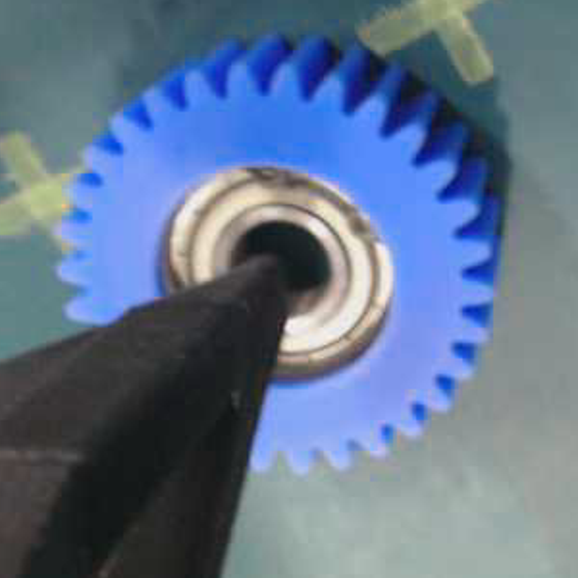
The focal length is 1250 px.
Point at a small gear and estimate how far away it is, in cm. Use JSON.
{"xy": [395, 158], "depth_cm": 16.8}
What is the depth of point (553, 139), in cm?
18.4
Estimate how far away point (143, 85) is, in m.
0.187
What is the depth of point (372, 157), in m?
0.168
